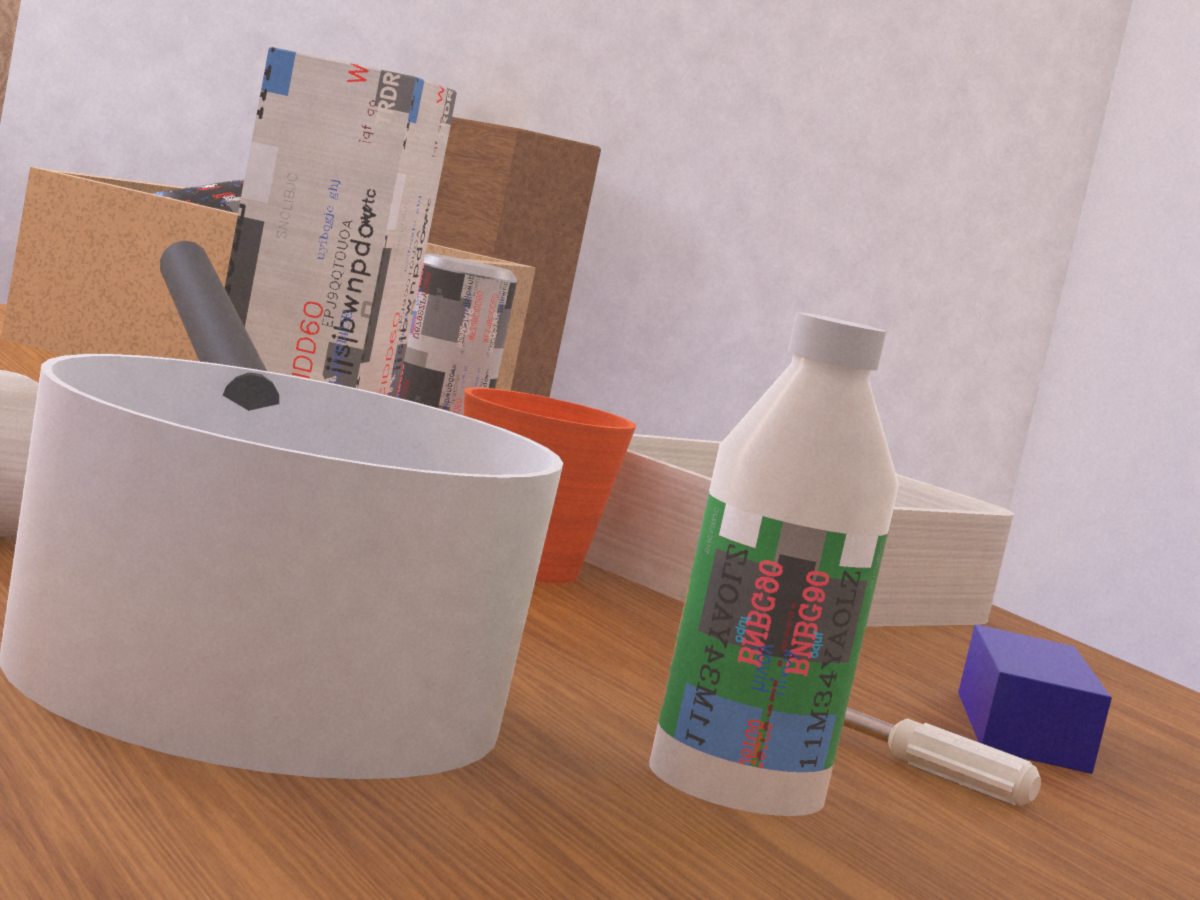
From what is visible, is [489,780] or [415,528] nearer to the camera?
[415,528]

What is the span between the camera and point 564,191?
3.276 meters

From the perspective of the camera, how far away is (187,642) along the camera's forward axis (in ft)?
1.819

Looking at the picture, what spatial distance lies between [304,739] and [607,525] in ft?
1.375

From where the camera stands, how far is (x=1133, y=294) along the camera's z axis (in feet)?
13.001

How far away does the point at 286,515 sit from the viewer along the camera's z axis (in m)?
0.548

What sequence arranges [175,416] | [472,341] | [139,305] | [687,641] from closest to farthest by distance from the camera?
[687,641]
[175,416]
[472,341]
[139,305]

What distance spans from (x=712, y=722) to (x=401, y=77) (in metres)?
0.359

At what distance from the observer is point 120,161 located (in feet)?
10.431

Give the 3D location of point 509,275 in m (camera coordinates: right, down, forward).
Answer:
(-0.047, -0.090, 0.997)

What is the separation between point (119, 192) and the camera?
1.292m

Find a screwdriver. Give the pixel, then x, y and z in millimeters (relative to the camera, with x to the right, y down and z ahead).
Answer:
(954, 757), at (130, 112, 704)

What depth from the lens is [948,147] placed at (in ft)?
12.904

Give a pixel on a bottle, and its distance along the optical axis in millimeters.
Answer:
[782,583], 612 millimeters

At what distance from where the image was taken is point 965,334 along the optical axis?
4.056 metres

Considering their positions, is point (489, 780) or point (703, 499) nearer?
point (489, 780)

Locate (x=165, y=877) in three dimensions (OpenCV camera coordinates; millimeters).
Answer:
(-106, 105, 471)

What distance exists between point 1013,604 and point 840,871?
3.683 metres

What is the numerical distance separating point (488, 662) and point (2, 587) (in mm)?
208
